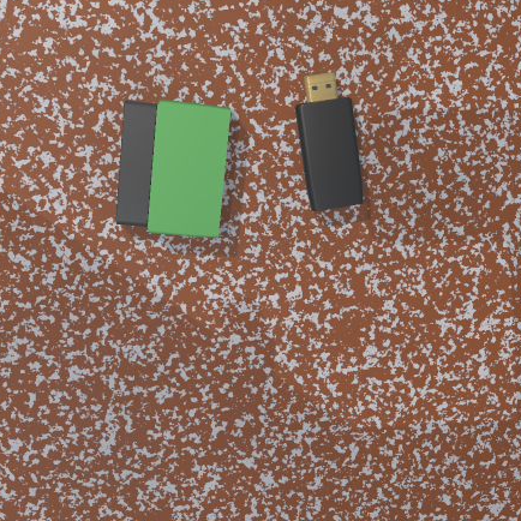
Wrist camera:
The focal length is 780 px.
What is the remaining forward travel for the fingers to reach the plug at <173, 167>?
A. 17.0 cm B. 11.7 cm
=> B. 11.7 cm
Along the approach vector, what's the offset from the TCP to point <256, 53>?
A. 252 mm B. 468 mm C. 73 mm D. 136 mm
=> D. 136 mm
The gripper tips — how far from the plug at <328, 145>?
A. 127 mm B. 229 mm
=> A. 127 mm
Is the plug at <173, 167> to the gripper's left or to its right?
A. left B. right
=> A. left
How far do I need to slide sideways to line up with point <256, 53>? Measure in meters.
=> left: 0.020 m
